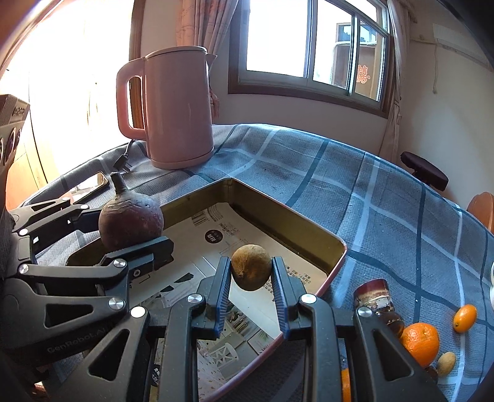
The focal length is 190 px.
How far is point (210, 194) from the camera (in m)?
0.205
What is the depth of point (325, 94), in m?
1.147
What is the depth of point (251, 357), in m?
0.106
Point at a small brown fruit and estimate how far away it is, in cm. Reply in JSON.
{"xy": [251, 267], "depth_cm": 10.5}
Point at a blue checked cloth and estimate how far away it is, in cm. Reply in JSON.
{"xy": [370, 198], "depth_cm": 24.9}
